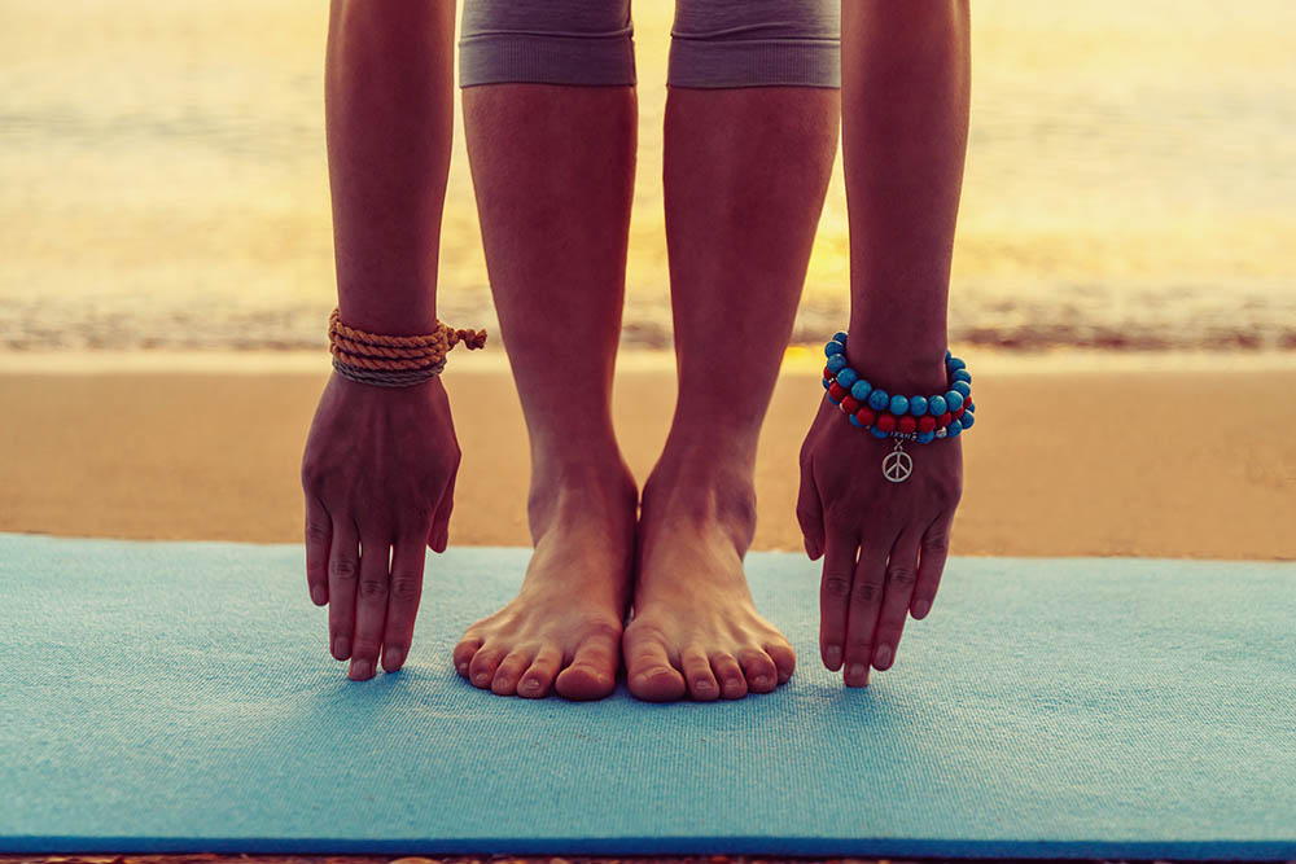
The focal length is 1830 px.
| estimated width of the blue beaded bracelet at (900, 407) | 0.076 metres |
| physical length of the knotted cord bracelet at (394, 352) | 0.086 metres |
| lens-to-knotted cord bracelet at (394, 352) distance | 1.026 metres |
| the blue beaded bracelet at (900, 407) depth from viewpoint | 1.003 metres |
